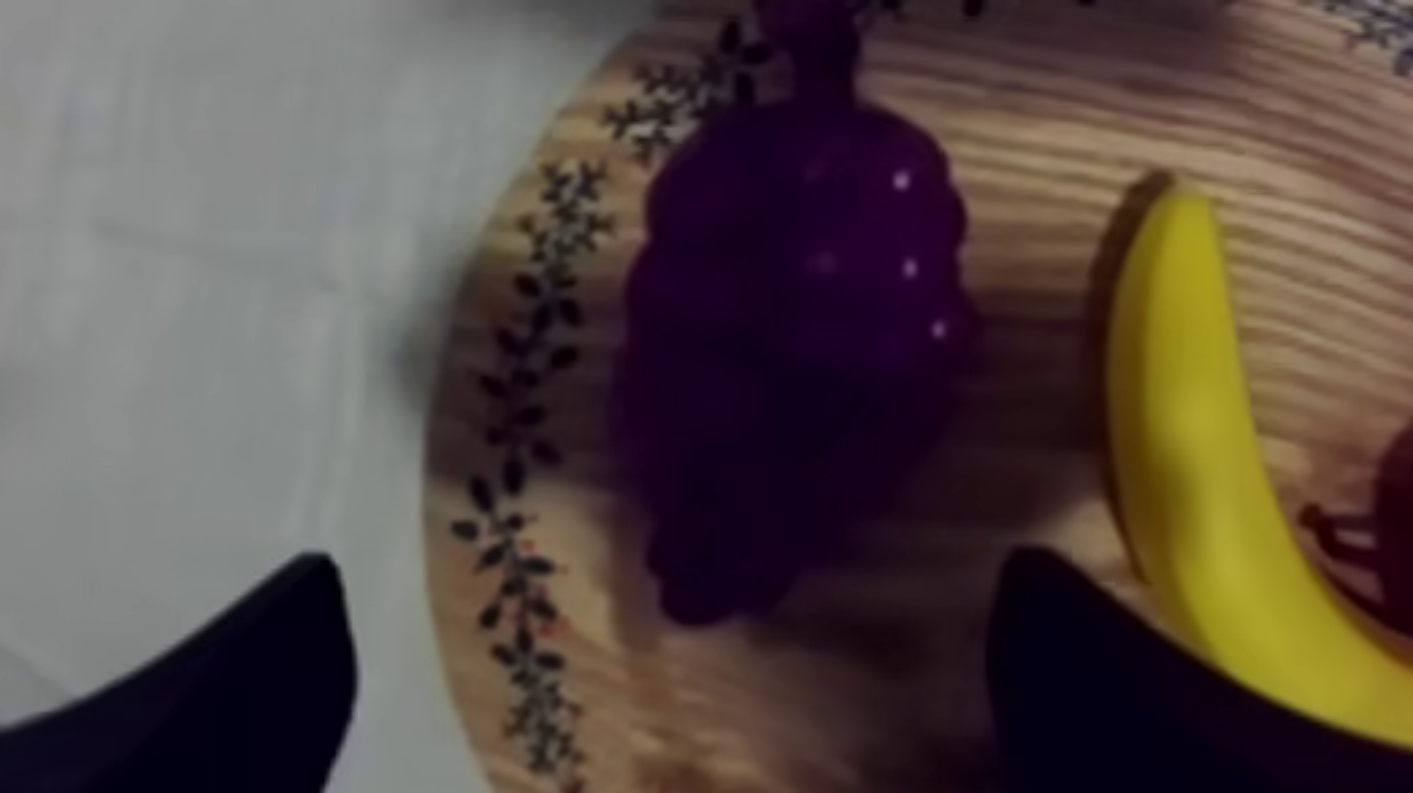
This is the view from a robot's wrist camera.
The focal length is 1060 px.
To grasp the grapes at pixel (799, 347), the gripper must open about 6.5 centimetres.
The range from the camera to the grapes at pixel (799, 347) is 18.0 centimetres.
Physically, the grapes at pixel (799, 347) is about 13.0 centimetres in length.
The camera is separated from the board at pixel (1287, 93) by 18.9 centimetres.
